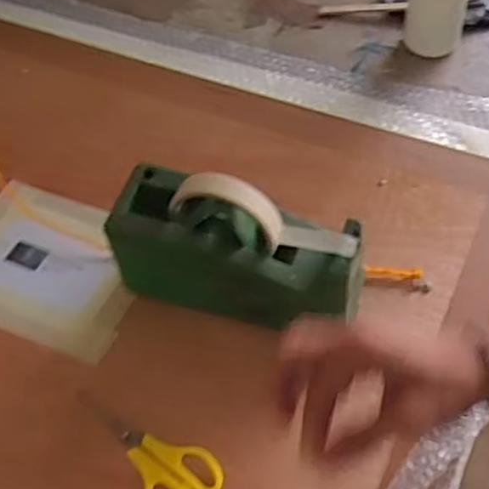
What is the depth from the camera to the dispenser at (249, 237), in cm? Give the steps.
Edges: (106, 218), (363, 281)
Real size parallel to the image plane ≈ 21.6 cm
Size in pixels = √((363 − 106)² + (281 − 218)²) = 265 px
Focal length ≈ 680 px
Distance from the camera = focal length × real size / size in pixels = 680 × 21.6 / 265 = 55.4 cm
